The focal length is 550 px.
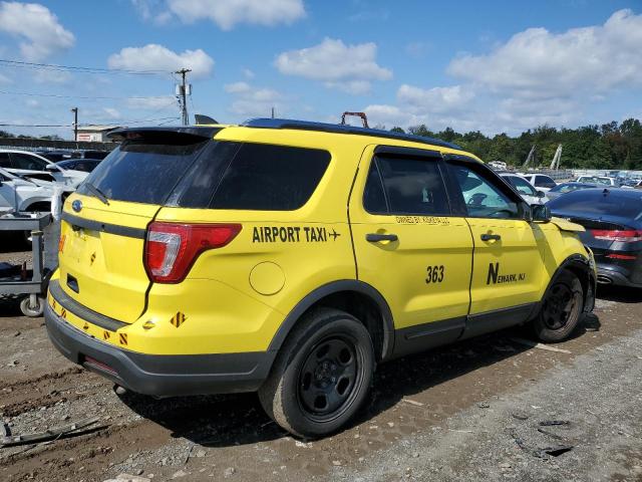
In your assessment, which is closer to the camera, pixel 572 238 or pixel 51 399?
pixel 51 399

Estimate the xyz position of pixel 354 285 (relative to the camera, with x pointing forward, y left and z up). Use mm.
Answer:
(3402, -209, -278)

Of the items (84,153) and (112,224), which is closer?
(112,224)

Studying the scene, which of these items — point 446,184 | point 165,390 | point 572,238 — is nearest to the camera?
point 165,390

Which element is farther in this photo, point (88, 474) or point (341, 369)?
point (341, 369)

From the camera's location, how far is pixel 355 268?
134 inches

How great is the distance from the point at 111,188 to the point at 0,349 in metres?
2.54

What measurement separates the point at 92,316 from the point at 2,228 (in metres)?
3.08

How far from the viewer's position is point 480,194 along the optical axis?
470 centimetres

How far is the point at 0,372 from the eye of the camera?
14.4 ft

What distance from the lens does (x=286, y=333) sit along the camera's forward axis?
3098 millimetres

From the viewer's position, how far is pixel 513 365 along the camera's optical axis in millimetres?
5059

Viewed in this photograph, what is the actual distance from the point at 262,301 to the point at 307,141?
1.06 metres

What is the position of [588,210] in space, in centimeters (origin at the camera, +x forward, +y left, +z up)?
(800, -391, 45)

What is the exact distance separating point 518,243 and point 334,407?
7.56ft

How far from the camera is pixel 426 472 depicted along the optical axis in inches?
125

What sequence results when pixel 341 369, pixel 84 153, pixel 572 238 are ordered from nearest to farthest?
pixel 341 369 < pixel 572 238 < pixel 84 153

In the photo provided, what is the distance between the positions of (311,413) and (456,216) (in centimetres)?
189

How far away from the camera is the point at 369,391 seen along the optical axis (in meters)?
3.97

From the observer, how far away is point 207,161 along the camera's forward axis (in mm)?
3018

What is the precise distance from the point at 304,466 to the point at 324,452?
0.67 ft

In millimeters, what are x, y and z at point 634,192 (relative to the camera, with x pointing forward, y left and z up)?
(8359, -4792, 744)

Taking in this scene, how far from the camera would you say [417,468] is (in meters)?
3.21
